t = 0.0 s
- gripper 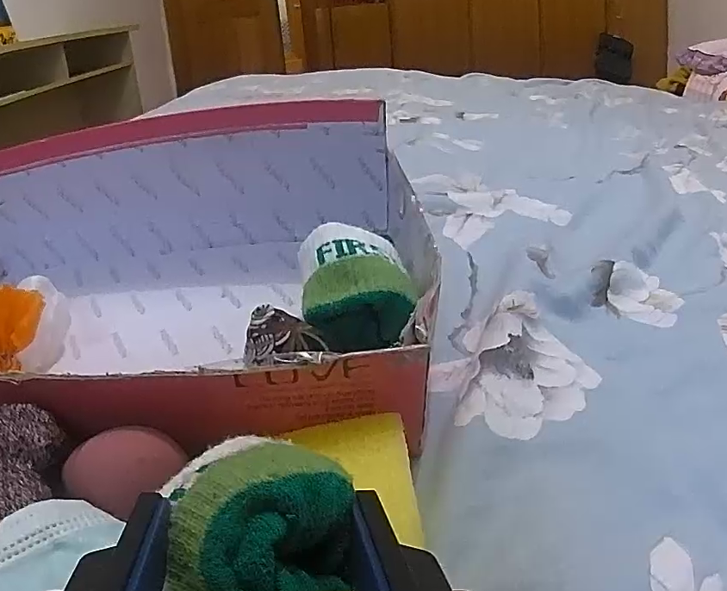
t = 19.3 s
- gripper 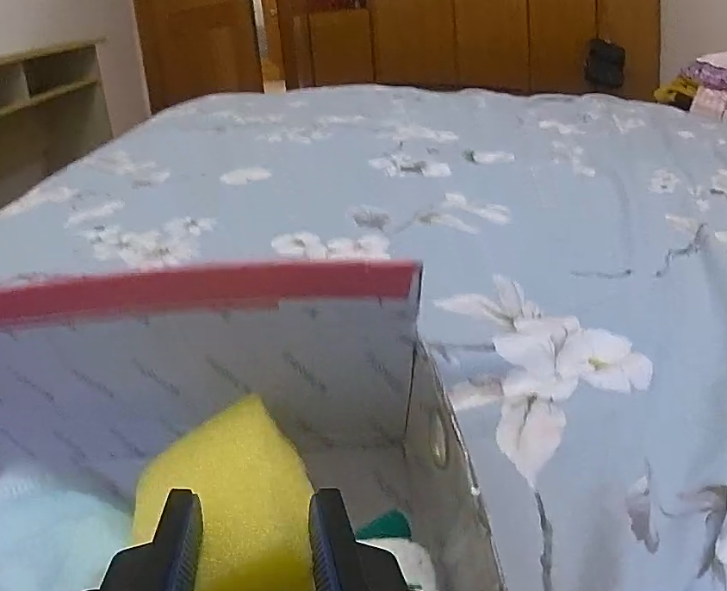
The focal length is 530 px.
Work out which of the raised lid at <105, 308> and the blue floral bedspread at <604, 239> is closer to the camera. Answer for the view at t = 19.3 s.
Measured from the camera, the closer of the raised lid at <105, 308> and the blue floral bedspread at <604, 239> is the raised lid.

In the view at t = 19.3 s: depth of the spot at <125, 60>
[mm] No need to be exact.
The z-distance from the camera to the spot at <125, 60> is 2791mm.

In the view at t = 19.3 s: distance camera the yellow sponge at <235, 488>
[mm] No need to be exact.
Relative to the camera, the yellow sponge at <235, 488> sits at a depth of 123mm.

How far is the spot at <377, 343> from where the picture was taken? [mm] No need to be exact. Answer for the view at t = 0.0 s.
Relative to the camera, the spot at <377, 343> sits at a depth of 221mm.

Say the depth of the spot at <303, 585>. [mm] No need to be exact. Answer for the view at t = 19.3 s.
Relative to the camera, the spot at <303, 585> sits at a depth of 113mm.

